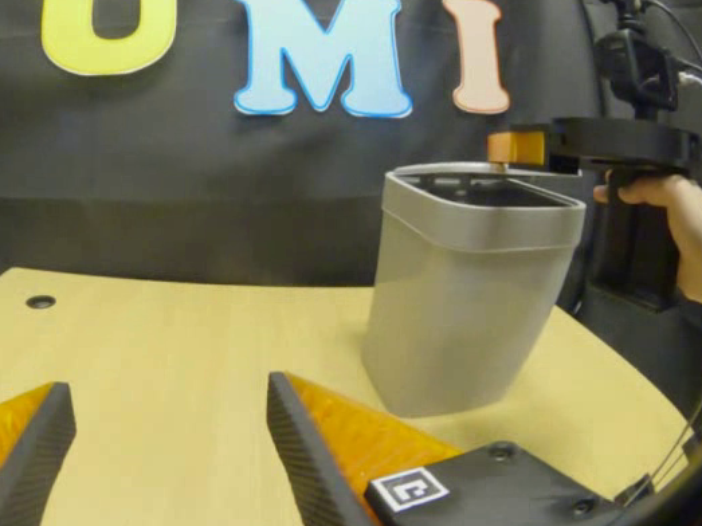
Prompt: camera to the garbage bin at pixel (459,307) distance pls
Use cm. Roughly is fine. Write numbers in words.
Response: forty-eight centimetres

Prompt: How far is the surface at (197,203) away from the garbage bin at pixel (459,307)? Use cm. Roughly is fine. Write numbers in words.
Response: fifty-seven centimetres

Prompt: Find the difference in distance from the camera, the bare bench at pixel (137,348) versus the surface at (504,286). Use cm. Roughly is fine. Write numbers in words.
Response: ten centimetres

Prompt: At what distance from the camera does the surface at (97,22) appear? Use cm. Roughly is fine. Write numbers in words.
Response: sixty-one centimetres

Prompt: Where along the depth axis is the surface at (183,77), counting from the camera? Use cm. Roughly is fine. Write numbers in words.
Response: seventy-one centimetres

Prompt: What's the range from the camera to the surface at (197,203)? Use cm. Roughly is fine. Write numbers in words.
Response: eighty centimetres

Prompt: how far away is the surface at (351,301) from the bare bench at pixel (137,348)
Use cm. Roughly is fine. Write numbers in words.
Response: forty-four centimetres

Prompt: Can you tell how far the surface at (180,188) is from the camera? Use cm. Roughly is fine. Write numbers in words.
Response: seventy-eight centimetres

